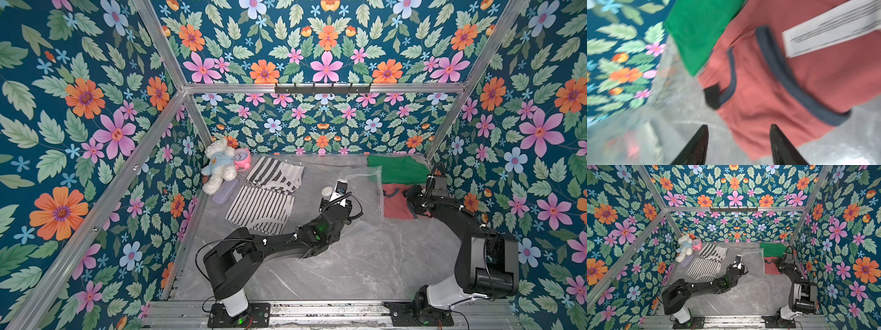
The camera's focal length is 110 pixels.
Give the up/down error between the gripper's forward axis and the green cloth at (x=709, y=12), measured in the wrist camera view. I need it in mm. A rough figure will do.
Up: 79 mm

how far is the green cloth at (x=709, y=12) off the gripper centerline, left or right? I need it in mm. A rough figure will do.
Left: 53 mm

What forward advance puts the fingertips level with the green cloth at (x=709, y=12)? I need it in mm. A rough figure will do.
~182 mm

